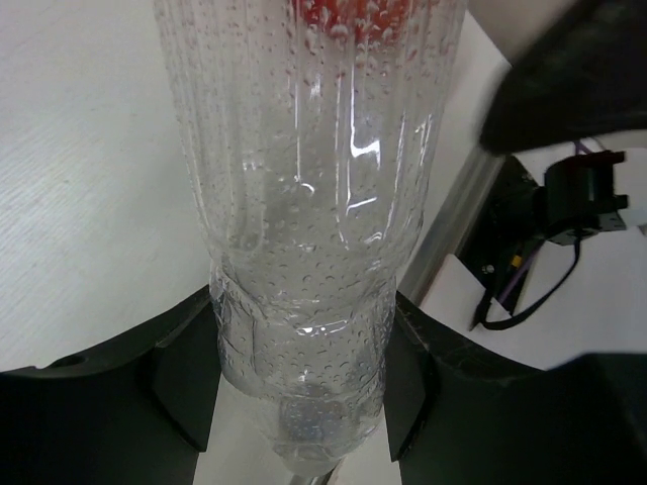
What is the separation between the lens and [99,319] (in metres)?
0.288

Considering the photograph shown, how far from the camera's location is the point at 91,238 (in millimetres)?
293

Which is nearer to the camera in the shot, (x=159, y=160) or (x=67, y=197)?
(x=67, y=197)

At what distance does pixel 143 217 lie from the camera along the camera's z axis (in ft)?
1.027

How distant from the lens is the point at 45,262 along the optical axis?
27.7 centimetres

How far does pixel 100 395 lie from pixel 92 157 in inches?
11.50

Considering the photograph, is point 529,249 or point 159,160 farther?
point 529,249

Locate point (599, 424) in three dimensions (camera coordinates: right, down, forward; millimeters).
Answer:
(25, 16, 34)

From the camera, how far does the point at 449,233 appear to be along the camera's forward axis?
47.4cm

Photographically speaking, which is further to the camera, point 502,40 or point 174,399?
point 502,40

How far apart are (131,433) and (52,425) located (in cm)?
2.0

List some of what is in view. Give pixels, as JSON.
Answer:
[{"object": "wet bottle", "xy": [304, 202]}]

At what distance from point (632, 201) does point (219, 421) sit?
412mm

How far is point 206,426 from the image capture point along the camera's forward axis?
118 mm

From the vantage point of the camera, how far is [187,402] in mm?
100

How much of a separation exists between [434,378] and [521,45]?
0.700m

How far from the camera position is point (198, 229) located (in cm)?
33.3

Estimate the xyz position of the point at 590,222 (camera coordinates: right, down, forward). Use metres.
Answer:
(0.269, -0.023, 0.384)
